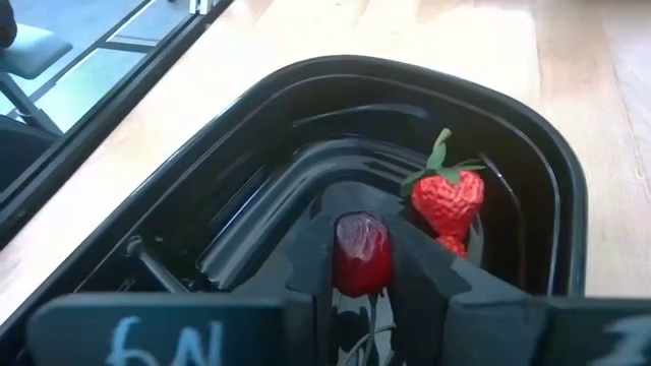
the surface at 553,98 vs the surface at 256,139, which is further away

surface at 553,98

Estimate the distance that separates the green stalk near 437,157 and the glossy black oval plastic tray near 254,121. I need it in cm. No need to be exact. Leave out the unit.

9

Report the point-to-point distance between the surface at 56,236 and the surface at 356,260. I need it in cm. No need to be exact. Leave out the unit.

19

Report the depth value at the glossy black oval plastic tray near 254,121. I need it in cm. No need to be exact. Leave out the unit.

16

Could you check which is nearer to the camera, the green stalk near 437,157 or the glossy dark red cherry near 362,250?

glossy dark red cherry

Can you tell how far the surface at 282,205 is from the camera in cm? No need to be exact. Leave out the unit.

17

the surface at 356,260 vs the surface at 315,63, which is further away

surface at 315,63

